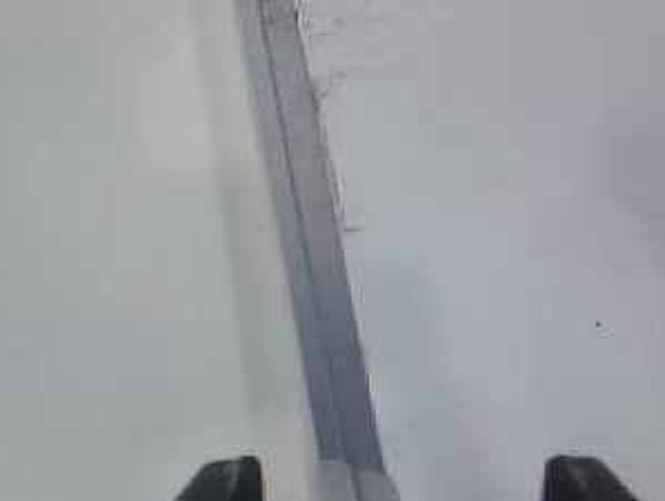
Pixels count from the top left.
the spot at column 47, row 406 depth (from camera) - 301 millimeters
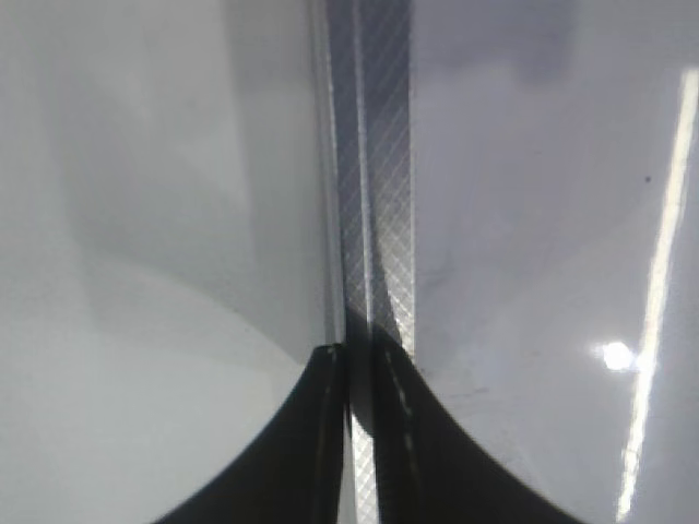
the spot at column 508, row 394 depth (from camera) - 128 millimeters
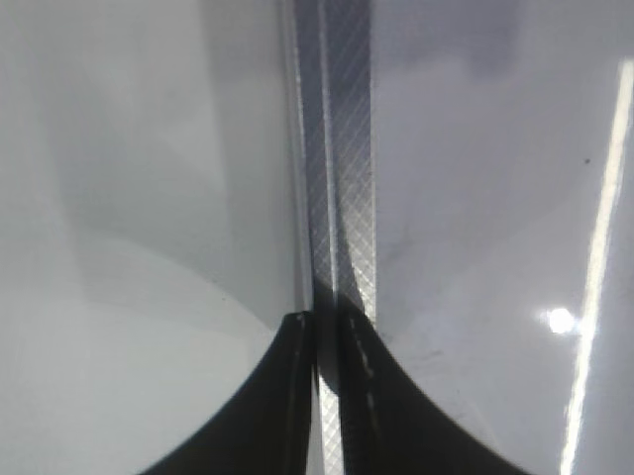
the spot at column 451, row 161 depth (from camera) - 107 millimeters
